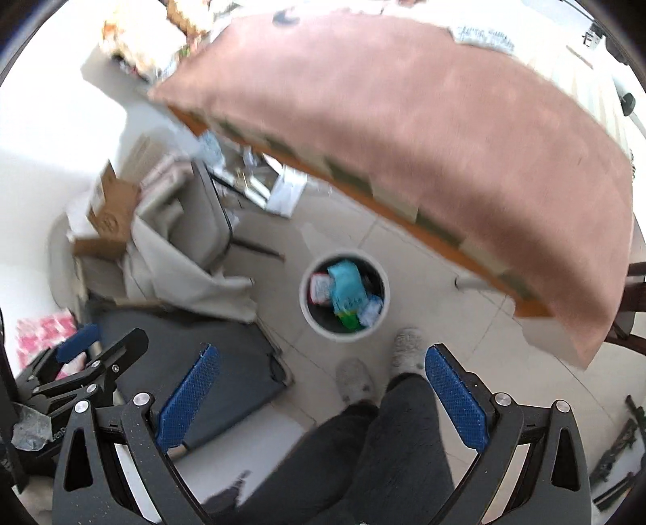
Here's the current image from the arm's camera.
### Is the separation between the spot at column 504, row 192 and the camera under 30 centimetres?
Yep

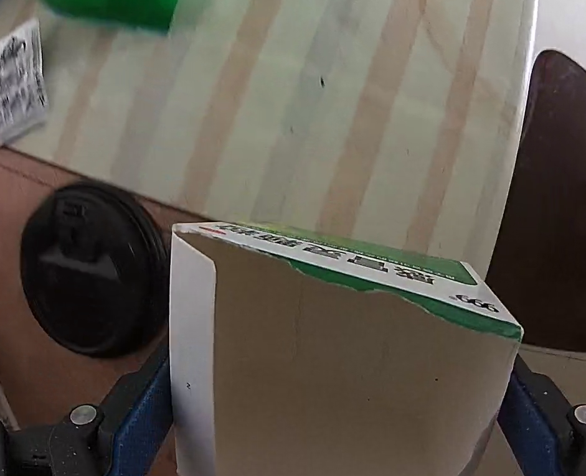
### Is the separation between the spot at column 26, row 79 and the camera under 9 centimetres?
Nope

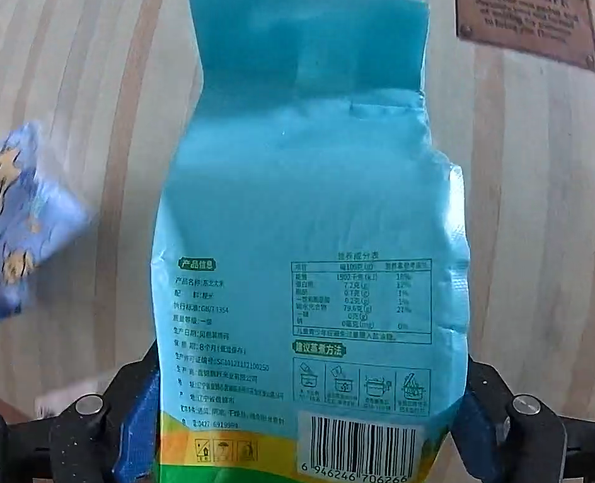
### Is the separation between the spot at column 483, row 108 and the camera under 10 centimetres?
Nope

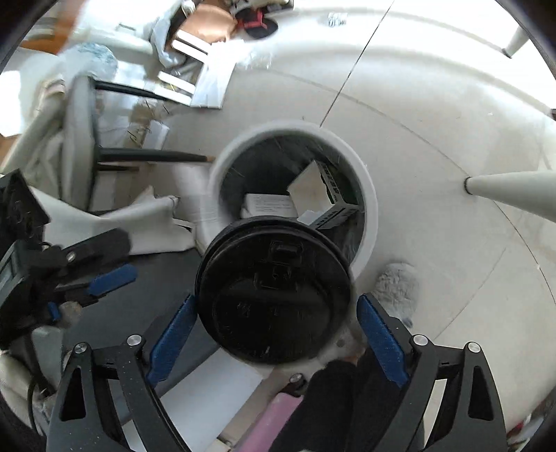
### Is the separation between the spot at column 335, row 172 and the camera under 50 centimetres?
Yep

